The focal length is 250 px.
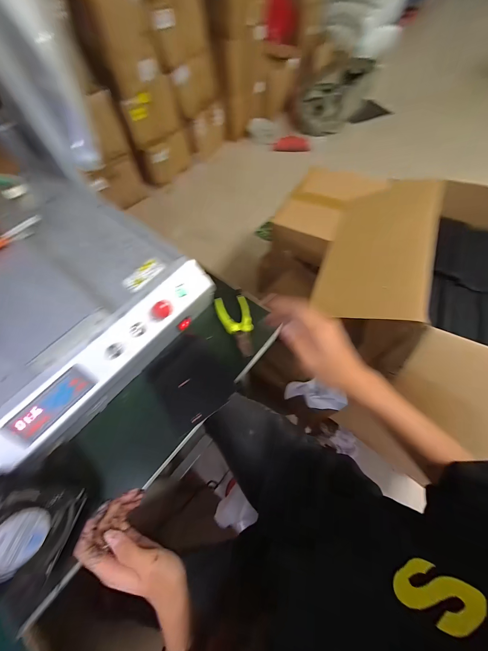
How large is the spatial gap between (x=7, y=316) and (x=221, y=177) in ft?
6.907

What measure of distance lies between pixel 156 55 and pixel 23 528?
83.64 inches

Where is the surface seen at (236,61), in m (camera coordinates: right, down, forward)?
(-0.052, -1.853, 1.733)

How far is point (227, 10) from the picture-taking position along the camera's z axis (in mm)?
1486

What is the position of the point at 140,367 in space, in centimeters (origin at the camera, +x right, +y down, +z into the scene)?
(-19.7, 8.0, 47.3)

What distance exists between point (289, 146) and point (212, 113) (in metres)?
0.639

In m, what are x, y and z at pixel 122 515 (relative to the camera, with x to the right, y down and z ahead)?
(-0.151, 0.236, 0.306)

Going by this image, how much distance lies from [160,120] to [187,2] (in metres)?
0.558

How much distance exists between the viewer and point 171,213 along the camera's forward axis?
2.018 m

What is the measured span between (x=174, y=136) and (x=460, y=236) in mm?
1913

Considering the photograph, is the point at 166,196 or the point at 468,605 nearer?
the point at 468,605

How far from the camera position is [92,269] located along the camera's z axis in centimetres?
43.5

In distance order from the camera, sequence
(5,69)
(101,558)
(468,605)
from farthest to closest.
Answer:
(5,69)
(101,558)
(468,605)

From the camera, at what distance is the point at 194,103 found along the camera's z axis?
69.48 inches

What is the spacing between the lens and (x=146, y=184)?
1.779 m

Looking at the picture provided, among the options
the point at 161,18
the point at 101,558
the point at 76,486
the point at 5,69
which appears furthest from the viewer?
the point at 161,18

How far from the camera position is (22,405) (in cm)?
34.5

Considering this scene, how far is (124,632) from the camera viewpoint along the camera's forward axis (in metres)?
0.759

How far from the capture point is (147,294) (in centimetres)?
42.0

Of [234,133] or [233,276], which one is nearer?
[233,276]

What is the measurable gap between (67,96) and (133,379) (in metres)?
0.576

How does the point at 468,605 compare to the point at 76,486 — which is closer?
the point at 468,605

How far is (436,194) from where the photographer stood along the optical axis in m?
0.484
